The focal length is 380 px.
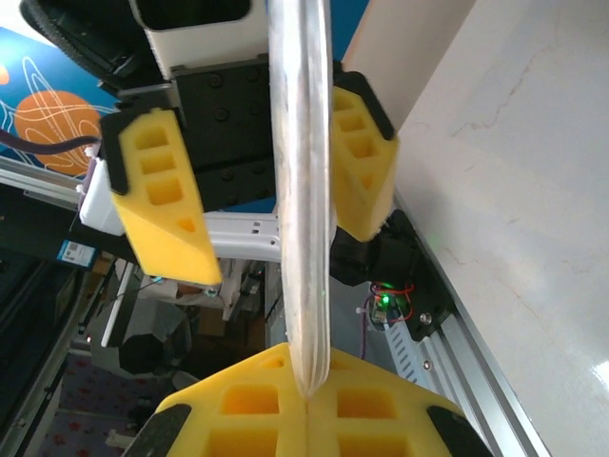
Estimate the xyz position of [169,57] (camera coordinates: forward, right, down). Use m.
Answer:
(0.149, -0.053, -0.068)

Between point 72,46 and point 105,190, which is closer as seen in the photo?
point 72,46

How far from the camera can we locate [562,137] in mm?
336

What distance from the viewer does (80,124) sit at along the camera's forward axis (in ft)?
2.169

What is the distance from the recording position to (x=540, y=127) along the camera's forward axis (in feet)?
1.193

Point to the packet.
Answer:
(300, 190)

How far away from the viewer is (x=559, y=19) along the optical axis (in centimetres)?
38.1

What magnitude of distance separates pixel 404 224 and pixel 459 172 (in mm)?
105

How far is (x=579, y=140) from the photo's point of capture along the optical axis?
1.051 feet

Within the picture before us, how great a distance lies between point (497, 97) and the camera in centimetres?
43.5

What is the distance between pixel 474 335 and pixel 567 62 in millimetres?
279

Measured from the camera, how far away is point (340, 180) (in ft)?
0.469

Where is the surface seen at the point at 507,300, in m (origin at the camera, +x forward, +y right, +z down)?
(0.341, 0.189, 0.066)

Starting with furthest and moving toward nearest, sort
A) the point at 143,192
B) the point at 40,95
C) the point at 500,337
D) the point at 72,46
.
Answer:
the point at 40,95
the point at 500,337
the point at 72,46
the point at 143,192

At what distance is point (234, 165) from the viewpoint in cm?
17.8

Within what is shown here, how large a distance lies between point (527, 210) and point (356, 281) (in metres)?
0.197

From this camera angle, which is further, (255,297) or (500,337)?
(255,297)

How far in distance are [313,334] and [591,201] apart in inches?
12.71
